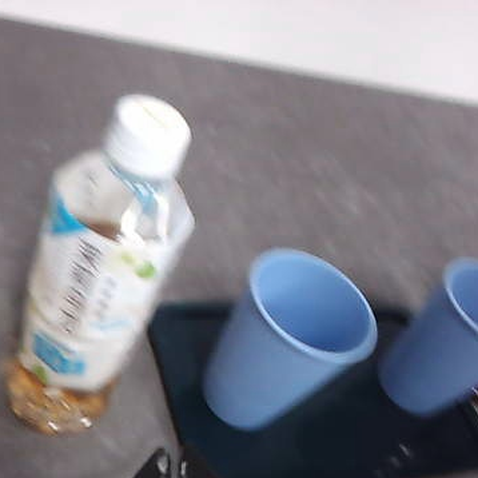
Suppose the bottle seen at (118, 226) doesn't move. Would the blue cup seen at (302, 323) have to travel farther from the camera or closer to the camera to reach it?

closer

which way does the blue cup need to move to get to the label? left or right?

left

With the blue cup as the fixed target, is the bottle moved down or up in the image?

down

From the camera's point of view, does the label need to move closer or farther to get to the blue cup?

farther

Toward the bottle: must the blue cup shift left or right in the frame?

left

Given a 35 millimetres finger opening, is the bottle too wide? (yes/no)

yes

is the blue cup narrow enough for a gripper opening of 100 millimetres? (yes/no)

yes

